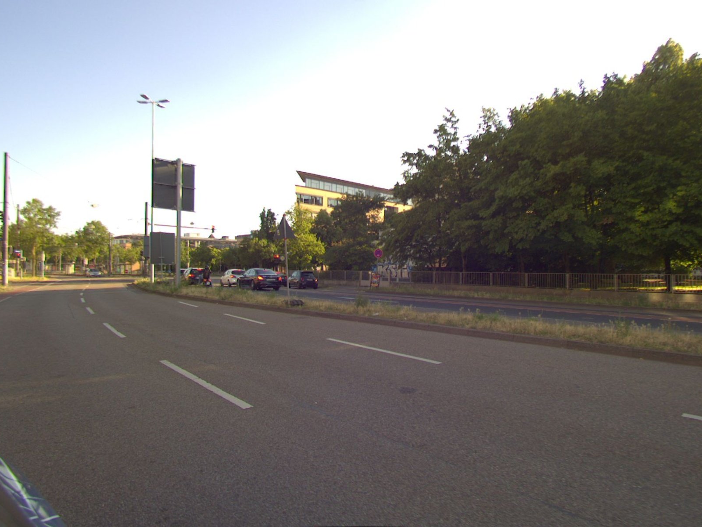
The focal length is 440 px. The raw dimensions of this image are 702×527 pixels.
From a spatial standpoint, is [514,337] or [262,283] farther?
[262,283]

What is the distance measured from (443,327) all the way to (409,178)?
2522 centimetres

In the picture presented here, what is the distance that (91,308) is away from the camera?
662 inches

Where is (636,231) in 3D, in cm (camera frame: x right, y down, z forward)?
(1276, -140, 1925)

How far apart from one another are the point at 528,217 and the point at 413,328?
14.3m

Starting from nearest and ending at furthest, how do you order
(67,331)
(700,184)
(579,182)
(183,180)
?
(67,331) → (700,184) → (579,182) → (183,180)

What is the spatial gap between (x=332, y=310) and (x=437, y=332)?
415 cm

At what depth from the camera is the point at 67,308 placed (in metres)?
17.1

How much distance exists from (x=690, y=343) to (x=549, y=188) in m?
15.2

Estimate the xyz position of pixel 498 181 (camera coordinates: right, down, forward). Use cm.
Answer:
(926, -504, 2727)

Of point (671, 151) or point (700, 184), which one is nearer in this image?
point (700, 184)

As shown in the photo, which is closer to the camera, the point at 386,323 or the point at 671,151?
the point at 386,323

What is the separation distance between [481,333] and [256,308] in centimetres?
855

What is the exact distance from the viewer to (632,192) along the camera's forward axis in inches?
755

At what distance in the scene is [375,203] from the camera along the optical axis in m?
40.7

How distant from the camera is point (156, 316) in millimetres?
13189

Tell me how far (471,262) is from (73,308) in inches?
1052

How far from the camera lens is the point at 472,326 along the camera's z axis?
9.25 m

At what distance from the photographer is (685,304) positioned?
1690 cm

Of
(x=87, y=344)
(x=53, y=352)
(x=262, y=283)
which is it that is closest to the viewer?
(x=53, y=352)

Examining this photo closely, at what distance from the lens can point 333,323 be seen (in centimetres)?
1108

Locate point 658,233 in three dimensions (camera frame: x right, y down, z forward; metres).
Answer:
(12.89, -1.23, 18.03)

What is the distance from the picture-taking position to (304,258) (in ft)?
174
